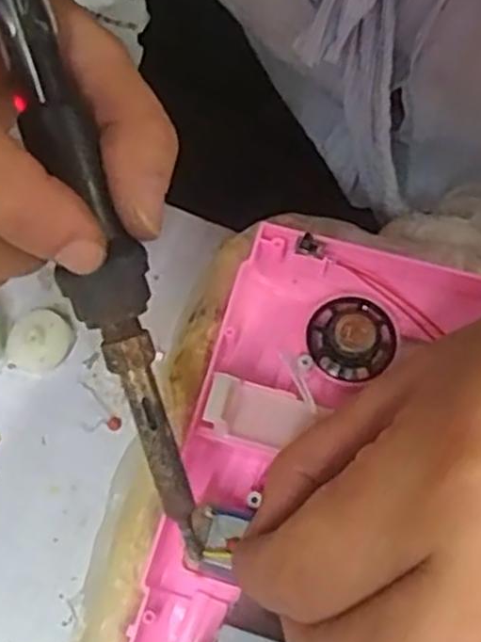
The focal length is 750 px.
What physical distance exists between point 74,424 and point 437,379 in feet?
0.489

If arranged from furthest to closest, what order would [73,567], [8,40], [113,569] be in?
[73,567] → [113,569] → [8,40]

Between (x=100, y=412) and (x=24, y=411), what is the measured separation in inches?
1.07

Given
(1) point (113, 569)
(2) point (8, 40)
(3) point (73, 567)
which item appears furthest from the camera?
(3) point (73, 567)

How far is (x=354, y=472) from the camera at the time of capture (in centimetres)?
15.4

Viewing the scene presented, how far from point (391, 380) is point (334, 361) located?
51 mm

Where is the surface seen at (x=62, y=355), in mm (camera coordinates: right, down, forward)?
(-65, 12, 275)

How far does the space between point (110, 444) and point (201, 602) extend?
7.0 centimetres

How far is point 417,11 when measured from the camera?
0.232 meters

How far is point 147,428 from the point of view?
191 mm

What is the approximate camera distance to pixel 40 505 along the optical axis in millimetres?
259

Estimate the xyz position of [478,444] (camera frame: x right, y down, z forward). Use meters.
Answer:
(0.044, 0.023, 0.141)

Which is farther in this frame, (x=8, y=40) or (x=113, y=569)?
(x=113, y=569)

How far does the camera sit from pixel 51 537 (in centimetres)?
25.5

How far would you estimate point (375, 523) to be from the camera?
0.146m

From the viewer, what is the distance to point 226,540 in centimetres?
20.6

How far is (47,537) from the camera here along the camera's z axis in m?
0.255

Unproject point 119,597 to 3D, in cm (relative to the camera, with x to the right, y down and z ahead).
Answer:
(-3.4, 7.7, 21.3)

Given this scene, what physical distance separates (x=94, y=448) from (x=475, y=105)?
17.8 centimetres

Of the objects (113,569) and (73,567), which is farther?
(73,567)

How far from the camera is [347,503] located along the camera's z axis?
15.1cm

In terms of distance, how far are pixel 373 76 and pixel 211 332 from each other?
101 millimetres
